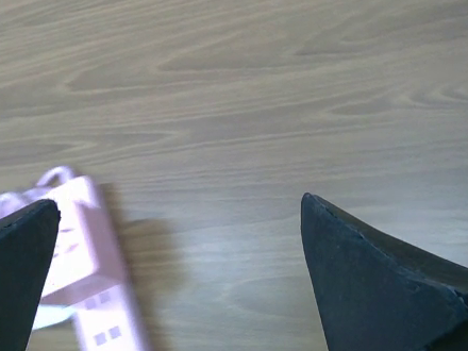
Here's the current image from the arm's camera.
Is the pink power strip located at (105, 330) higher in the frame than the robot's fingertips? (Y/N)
N
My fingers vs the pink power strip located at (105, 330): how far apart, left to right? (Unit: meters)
left: 0.061
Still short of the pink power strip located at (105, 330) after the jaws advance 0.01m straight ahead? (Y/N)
Y
